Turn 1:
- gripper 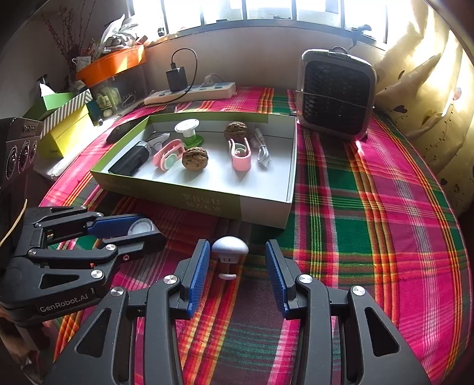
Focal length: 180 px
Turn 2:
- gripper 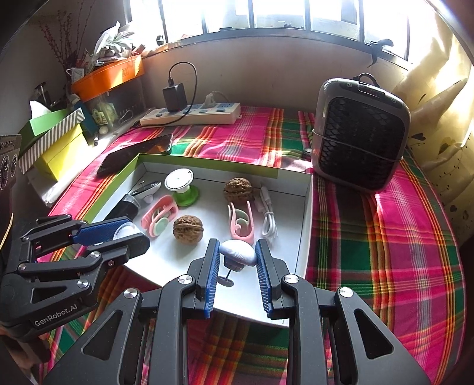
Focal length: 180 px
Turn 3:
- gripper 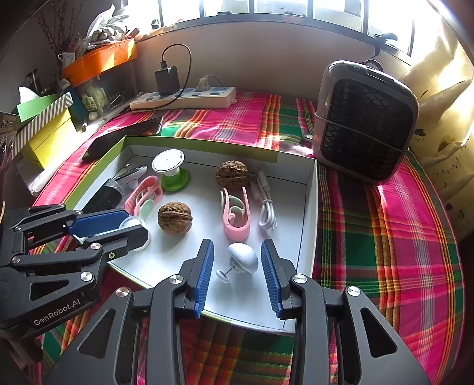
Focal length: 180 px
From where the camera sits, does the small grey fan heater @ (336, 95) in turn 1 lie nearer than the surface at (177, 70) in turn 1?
yes
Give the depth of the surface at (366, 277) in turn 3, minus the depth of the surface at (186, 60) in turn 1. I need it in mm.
-346 mm
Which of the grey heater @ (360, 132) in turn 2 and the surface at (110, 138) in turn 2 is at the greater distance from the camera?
the surface at (110, 138) in turn 2
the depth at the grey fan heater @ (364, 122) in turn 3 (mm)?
about 138 mm
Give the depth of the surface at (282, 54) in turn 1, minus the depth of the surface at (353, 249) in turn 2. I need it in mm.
228 mm
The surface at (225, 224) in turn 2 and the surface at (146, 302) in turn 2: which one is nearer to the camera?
the surface at (146, 302) in turn 2
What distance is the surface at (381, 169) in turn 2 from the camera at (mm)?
about 160 mm
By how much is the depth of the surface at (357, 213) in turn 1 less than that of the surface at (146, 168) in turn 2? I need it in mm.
109 mm
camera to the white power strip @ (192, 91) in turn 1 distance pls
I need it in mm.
about 394 mm
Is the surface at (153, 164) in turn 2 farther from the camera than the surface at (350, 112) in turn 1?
yes
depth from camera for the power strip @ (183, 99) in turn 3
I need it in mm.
about 331 mm
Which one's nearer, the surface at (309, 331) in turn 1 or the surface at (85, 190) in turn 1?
the surface at (309, 331) in turn 1
